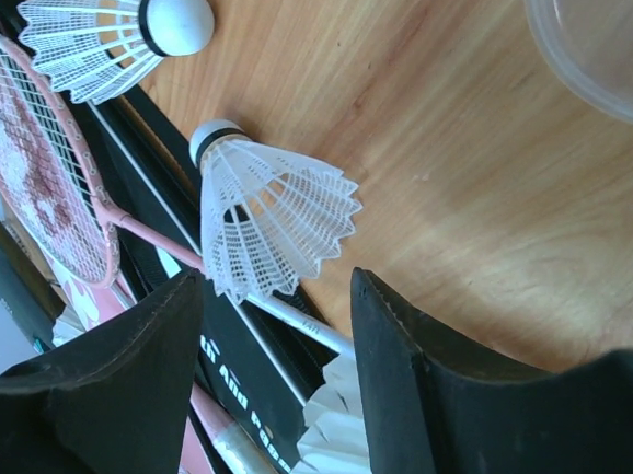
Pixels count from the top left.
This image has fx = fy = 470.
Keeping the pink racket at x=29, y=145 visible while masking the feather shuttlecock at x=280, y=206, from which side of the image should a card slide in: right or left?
right
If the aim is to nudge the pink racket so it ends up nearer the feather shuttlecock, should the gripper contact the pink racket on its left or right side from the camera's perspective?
left
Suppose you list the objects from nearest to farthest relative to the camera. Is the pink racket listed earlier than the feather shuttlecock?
no
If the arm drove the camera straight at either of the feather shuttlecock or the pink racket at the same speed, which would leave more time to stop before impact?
the pink racket
